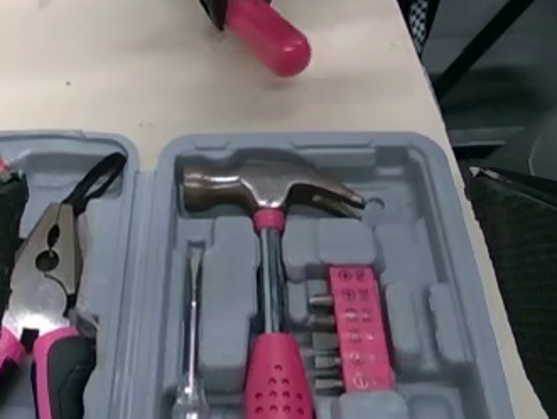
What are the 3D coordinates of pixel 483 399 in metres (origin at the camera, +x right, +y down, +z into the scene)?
(0.064, 0.060, 0.228)

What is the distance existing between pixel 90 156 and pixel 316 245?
10.4 centimetres

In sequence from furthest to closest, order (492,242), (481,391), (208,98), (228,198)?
(208,98) → (228,198) → (481,391) → (492,242)

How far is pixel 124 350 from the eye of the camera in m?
0.229

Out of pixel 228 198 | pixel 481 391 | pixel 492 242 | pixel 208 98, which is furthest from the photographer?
pixel 208 98

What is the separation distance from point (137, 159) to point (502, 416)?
16.2 cm

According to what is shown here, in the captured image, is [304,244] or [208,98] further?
[208,98]

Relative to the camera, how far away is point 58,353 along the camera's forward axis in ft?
0.743

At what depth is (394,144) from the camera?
0.280 metres

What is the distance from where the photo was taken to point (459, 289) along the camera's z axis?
24.9cm

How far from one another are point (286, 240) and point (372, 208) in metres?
0.041

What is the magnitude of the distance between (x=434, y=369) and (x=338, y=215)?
2.75 inches

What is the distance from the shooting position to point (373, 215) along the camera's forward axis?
273mm

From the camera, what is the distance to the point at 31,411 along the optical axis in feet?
0.727

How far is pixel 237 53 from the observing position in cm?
33.3

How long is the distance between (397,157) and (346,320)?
78mm

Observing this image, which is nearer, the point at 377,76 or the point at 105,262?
the point at 105,262

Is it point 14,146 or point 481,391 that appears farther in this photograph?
point 14,146

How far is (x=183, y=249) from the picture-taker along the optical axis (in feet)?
0.854

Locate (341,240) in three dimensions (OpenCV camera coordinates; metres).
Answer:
(0.023, 0.011, 0.256)

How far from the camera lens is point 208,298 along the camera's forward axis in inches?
9.57

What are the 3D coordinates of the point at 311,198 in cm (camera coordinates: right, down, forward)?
(1.3, -0.5, 27.5)
